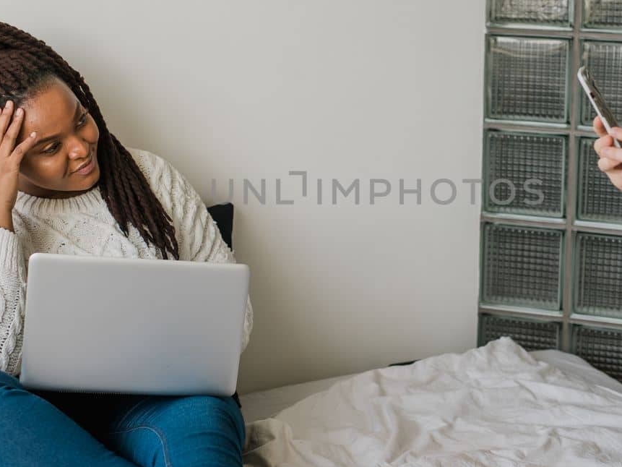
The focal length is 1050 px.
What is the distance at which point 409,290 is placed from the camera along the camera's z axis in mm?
2440

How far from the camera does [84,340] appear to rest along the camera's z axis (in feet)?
5.44

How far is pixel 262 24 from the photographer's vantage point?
227 centimetres

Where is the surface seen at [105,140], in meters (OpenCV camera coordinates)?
(-0.39, -0.18, 2.00)

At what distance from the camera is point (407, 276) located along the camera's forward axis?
2.43m

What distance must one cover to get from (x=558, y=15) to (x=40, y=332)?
1.26 m

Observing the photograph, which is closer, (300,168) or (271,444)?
(271,444)

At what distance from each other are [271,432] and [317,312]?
0.54 meters

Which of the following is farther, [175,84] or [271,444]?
[175,84]

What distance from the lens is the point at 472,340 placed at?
2457 mm

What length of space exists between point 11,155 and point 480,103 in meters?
1.01

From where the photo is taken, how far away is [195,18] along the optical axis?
226 centimetres

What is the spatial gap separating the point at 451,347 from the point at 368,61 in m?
0.70

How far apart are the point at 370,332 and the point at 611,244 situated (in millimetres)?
590

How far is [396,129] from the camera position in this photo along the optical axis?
7.66ft

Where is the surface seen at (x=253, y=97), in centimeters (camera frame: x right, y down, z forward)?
(-13, -30, 232)

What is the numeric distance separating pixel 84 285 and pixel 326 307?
3.06ft

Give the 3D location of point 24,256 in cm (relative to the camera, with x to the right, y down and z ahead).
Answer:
(-51, 4, 192)

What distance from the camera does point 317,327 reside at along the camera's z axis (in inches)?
97.2

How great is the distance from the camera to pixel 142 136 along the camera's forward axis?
231 cm
